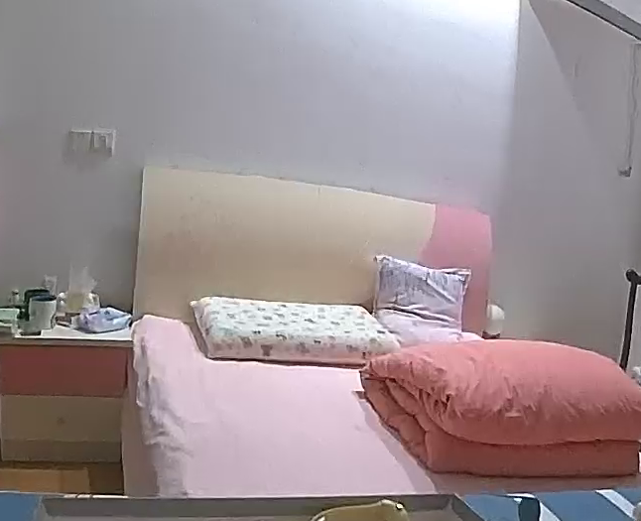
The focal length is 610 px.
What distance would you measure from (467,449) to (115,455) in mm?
1237

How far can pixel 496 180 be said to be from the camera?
106.57 inches

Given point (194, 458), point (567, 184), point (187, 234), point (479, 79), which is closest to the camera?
point (194, 458)

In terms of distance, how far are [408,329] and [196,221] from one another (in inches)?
34.23

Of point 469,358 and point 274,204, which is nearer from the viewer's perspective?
point 469,358

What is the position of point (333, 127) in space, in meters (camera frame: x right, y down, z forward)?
(0.062, -0.540, 2.430)

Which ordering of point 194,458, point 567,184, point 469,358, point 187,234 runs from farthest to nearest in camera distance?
point 567,184 > point 187,234 > point 469,358 > point 194,458

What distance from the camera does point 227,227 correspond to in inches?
89.14

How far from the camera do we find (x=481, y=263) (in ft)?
8.595

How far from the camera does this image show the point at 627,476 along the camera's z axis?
1.408 metres

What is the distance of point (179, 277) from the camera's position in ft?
7.261

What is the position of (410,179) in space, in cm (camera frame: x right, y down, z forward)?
(37.9, -35.2, 255.9)

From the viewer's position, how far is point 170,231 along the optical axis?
219.7 centimetres

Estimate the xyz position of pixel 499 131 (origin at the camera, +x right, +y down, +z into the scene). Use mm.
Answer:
(818, -617, 2687)

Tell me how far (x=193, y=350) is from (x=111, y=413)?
367 mm

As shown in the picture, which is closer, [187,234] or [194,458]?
[194,458]

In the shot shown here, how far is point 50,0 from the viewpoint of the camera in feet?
6.596

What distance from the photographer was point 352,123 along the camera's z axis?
8.056 feet

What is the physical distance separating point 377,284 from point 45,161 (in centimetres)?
135.5

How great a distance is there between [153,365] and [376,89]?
1.461m

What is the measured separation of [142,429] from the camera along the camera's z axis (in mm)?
1450

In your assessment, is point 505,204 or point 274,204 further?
point 505,204

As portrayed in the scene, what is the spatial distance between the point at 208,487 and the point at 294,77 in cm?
173.2
